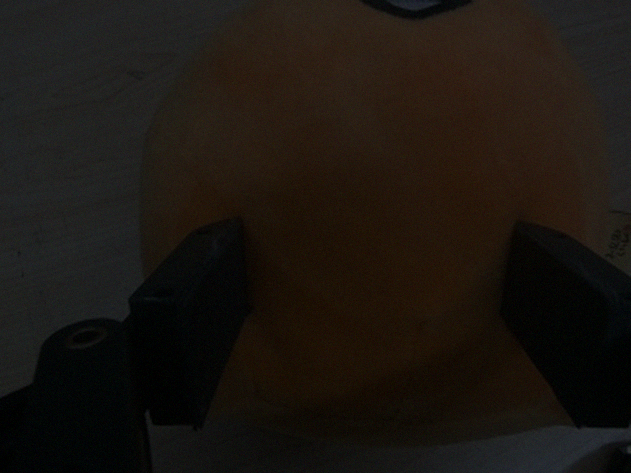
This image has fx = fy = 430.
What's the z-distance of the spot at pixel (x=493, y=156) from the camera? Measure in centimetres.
9.3
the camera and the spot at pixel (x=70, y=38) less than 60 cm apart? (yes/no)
yes
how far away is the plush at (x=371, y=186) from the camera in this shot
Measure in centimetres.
9.3
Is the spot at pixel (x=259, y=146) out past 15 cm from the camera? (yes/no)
no
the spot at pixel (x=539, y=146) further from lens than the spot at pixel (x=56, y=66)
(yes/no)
no
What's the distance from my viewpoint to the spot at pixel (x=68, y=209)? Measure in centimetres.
18.9
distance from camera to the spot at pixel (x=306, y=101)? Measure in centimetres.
9.6
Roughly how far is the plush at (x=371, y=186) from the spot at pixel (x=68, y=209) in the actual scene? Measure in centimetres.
15.3
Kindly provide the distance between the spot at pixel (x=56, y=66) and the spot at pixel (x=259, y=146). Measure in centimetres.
18.6
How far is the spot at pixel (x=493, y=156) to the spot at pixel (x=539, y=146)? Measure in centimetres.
1.2
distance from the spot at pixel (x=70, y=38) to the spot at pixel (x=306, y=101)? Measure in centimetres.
20.0
